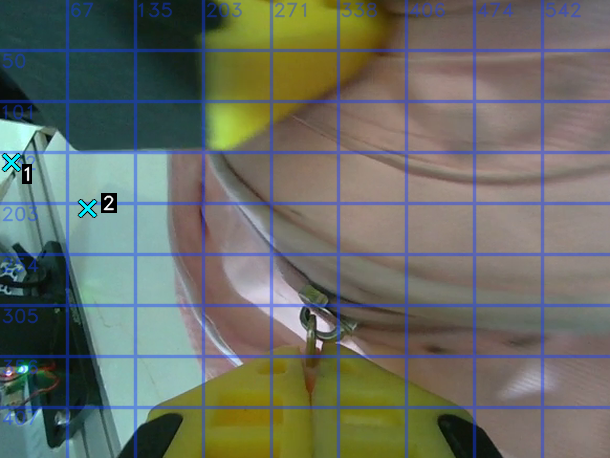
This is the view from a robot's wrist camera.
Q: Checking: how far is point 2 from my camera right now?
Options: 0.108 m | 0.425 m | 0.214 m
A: 0.425 m
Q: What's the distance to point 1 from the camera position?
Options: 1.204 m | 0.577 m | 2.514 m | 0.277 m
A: 0.577 m
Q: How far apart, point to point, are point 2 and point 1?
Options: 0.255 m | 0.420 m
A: 0.255 m
